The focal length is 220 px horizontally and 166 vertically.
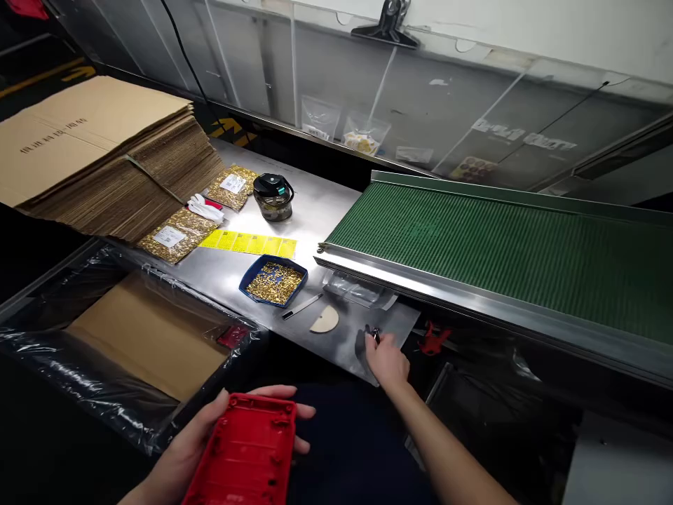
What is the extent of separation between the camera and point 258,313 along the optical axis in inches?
25.36

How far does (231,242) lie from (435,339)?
766 mm

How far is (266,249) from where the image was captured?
739 millimetres

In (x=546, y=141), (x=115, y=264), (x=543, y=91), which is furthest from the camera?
(x=115, y=264)

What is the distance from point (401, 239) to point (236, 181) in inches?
24.60

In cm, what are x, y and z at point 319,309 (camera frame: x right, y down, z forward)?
(-5.4, 22.0, 65.3)

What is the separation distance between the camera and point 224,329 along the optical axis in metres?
0.621

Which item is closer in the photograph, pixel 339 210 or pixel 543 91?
pixel 543 91

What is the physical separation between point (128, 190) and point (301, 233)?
0.510 meters

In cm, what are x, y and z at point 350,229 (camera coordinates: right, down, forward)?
(3.2, -7.8, 57.5)

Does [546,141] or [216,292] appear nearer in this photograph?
[546,141]

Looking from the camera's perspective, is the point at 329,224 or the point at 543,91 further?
the point at 329,224

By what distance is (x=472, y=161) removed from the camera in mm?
586

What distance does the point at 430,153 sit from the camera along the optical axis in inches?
23.60

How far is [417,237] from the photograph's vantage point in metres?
0.544

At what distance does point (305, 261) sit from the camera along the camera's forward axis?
71.5 cm

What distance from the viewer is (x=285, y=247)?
0.740 metres

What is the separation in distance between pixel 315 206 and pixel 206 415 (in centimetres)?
73.6

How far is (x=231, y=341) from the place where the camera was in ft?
1.949

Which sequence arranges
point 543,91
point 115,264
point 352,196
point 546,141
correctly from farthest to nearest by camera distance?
1. point 352,196
2. point 115,264
3. point 546,141
4. point 543,91

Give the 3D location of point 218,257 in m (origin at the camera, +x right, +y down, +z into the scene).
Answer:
(-0.361, 0.021, 0.632)

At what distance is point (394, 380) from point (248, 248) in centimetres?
58.5

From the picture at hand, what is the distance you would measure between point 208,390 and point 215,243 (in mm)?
508
